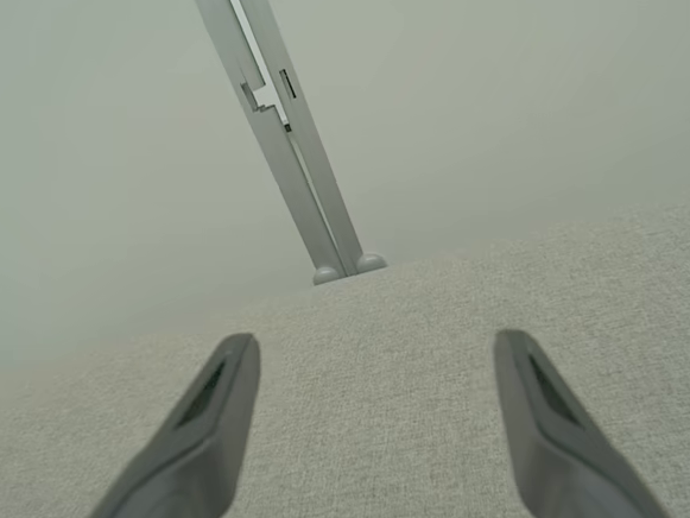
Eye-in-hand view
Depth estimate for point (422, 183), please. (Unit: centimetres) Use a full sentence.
The distance from the camera to point (422, 183) is 76.9 centimetres.

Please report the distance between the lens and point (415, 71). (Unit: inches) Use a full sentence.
From where the picture was taken, point (415, 71) is about 27.8 inches away.

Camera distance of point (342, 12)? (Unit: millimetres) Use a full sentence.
The distance from the camera to point (342, 12) is 688 millimetres.

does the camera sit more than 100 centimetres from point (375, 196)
no

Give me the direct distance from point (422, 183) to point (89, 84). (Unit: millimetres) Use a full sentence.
Going straight from point (422, 183) to point (89, 84) covers 438 millimetres.

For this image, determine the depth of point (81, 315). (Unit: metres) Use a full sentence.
From the viewpoint of this photo, point (81, 315) is 0.929 metres away.

